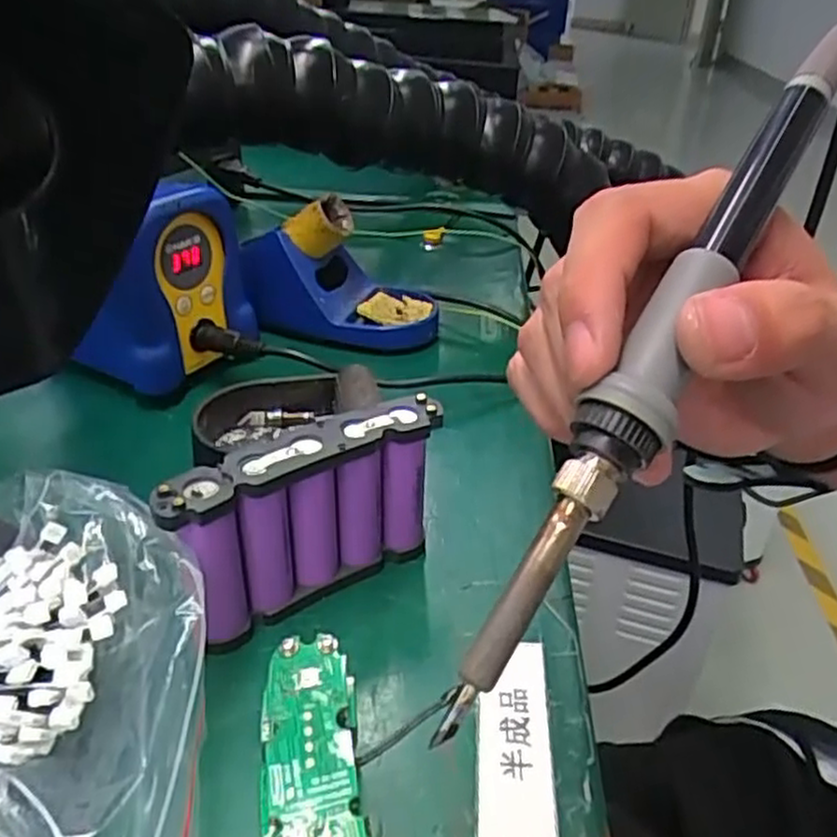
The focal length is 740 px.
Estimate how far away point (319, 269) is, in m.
0.479
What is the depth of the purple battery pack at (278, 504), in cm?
30.6
